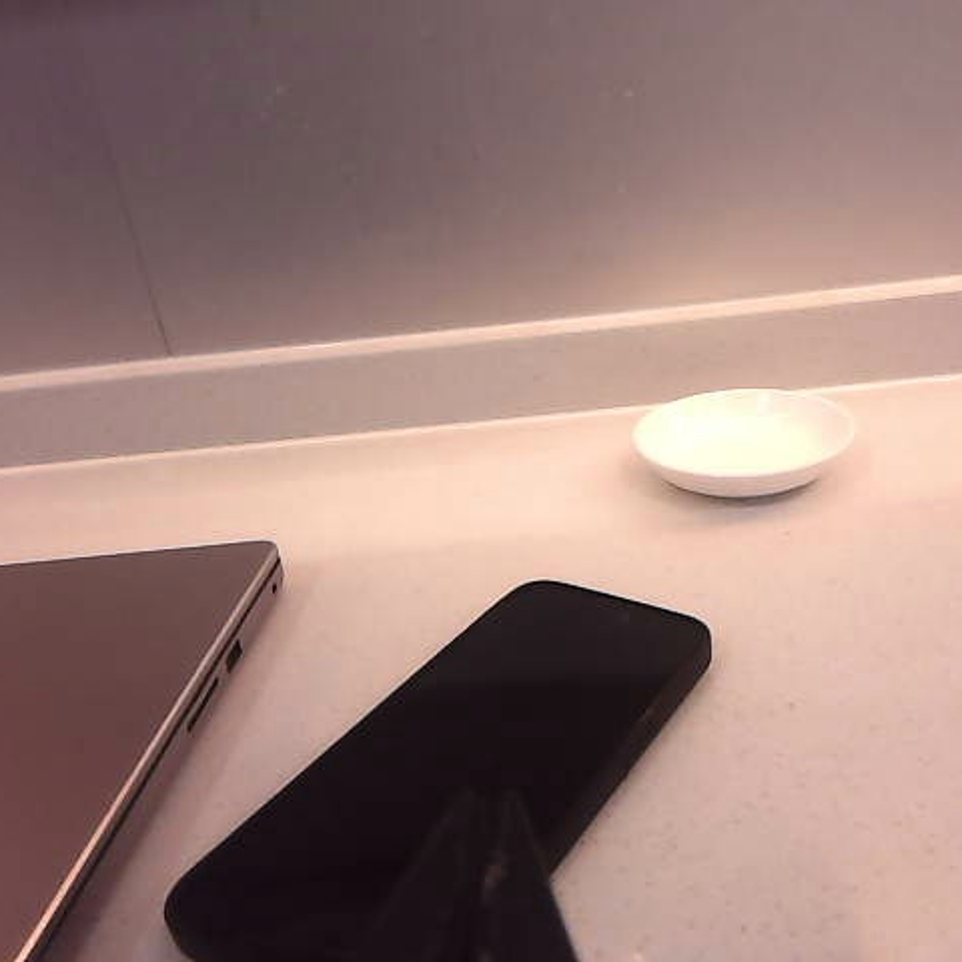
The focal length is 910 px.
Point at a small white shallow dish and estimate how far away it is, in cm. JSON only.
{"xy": [746, 441], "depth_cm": 44.3}
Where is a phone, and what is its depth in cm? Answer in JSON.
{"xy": [550, 696], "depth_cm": 27.8}
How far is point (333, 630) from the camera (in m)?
0.345
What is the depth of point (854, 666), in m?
0.293
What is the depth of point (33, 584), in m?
0.364
